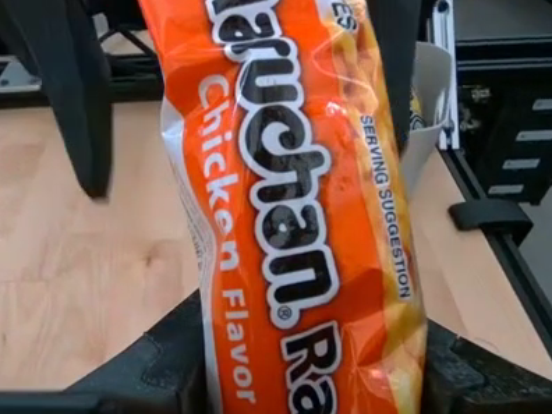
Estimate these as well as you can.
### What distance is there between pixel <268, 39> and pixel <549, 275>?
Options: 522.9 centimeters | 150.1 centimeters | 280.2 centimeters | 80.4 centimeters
150.1 centimeters

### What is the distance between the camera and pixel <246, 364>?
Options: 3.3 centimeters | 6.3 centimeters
6.3 centimeters

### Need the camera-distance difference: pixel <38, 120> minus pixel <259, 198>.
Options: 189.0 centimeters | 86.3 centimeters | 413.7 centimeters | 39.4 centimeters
39.4 centimeters

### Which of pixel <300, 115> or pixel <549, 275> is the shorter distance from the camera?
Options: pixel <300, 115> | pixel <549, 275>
pixel <300, 115>

